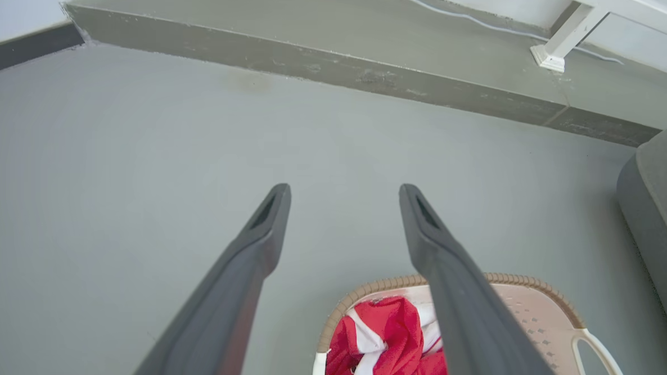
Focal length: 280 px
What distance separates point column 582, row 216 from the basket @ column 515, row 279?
38.0 cm
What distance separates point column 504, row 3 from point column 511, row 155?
48.1 cm
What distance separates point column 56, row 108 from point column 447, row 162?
69.0 cm
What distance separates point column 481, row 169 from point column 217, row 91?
52.4 cm
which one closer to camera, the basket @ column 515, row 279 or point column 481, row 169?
the basket @ column 515, row 279
